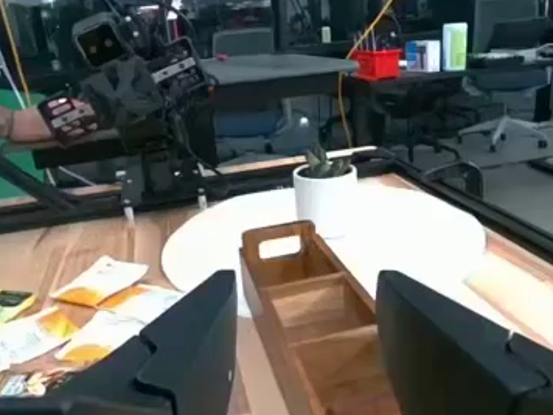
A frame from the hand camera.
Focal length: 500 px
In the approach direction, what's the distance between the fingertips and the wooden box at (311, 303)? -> 25.8 centimeters
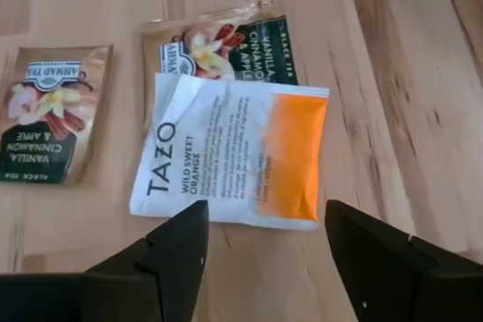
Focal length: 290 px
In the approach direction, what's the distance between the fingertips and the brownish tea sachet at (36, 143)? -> 4.0 centimeters
